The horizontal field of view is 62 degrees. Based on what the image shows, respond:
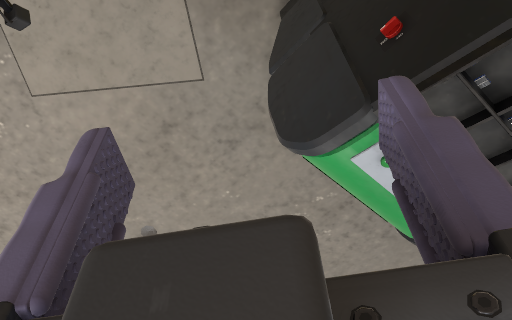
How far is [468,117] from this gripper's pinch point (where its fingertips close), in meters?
0.776

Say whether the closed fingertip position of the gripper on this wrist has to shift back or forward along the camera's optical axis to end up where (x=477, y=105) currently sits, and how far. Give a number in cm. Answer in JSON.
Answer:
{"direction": "forward", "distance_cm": 63.8}

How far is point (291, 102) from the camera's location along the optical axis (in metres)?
1.115

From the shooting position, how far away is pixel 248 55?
1793 mm

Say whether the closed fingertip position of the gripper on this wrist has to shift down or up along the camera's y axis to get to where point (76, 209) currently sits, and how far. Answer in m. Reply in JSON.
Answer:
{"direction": "down", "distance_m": 0.023}

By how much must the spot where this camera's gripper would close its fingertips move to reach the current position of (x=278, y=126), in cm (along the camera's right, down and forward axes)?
(6.1, -7.7, 93.8)

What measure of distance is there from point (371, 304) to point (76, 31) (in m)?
1.875

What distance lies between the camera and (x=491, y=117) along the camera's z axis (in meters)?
0.776

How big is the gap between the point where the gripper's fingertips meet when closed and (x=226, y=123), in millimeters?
1840

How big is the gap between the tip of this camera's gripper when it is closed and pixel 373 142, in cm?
77.5

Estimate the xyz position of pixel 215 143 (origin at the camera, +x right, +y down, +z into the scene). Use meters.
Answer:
(-0.194, -0.079, 2.051)

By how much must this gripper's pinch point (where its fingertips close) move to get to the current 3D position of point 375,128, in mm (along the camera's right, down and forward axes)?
(245, -55, 711)

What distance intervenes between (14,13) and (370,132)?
0.647 meters

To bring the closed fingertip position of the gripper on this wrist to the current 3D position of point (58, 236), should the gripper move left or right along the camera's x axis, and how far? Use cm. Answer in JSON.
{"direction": "left", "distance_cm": 4.8}

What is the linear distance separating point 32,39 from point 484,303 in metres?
1.968

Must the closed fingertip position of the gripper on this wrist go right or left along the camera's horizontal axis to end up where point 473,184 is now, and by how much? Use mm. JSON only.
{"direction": "right", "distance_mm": 52}

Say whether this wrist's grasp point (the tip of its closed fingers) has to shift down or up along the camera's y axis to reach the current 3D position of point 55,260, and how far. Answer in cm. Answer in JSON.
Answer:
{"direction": "down", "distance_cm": 3.3}

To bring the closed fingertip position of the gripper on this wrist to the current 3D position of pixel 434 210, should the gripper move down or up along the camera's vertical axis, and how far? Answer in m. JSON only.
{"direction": "down", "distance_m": 0.021}

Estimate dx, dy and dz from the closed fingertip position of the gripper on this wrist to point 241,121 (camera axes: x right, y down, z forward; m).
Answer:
(-0.064, -0.169, 1.824)

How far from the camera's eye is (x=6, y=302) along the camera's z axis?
0.306 ft
